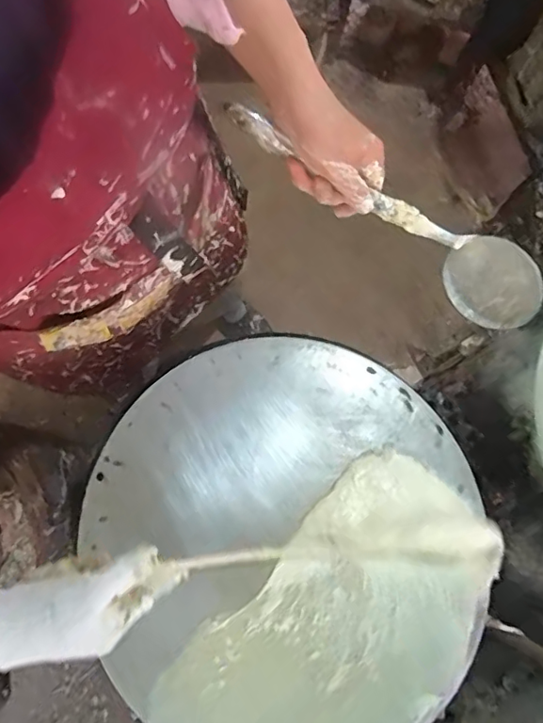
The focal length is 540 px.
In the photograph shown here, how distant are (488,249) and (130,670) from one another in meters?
0.515

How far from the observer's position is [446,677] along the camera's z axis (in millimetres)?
547

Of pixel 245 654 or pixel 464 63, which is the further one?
pixel 464 63

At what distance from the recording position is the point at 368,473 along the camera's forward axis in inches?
21.92

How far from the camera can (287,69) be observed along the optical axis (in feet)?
1.326

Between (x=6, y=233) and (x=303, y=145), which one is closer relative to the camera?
(x=6, y=233)

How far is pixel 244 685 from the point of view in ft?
1.719

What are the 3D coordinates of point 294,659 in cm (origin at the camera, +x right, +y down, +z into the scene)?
(1.8, 26.9, 53.0)

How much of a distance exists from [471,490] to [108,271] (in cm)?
41.0

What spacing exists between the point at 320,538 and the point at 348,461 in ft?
0.257

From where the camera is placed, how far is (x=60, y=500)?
769 millimetres

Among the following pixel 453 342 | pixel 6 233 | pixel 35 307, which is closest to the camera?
pixel 6 233

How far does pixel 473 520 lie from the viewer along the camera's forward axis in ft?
1.809

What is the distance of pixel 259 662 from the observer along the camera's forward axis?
52.7cm

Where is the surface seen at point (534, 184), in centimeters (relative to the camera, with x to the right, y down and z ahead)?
(56.9, -39.0, 119.1)

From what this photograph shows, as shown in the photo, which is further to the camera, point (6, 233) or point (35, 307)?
point (35, 307)

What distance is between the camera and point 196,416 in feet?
1.842

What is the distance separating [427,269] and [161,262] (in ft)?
3.382

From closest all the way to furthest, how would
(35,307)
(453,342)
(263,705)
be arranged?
(35,307) → (263,705) → (453,342)

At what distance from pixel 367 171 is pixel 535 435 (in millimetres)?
320

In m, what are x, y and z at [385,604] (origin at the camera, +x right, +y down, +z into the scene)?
(0.104, 0.224, 0.545)

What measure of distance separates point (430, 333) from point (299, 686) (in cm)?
106.2

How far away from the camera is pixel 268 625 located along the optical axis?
0.535 m
